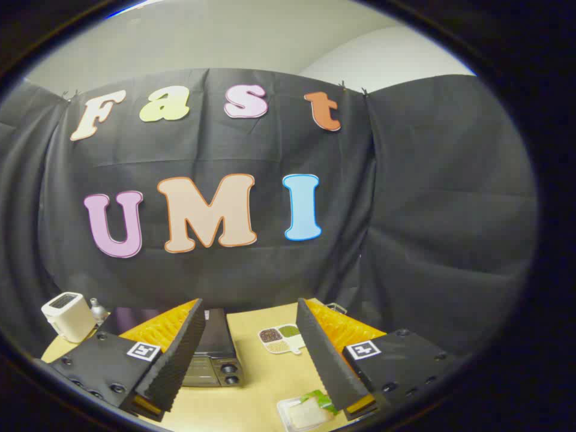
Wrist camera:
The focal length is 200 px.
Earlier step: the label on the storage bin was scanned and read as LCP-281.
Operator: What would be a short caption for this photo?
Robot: Gripper over a tabletop with kitchen items
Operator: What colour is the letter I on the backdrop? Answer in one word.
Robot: Blue
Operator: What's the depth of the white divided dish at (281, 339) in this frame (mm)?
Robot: 545mm or so.
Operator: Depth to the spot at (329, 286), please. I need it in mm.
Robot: Approximately 911mm.
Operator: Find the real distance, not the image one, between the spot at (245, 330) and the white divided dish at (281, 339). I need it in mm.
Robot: 151mm or so.
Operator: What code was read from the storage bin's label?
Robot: The storage bin's label was read as LCP-281.
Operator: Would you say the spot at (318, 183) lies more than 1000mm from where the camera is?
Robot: no
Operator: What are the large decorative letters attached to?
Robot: A black curtain
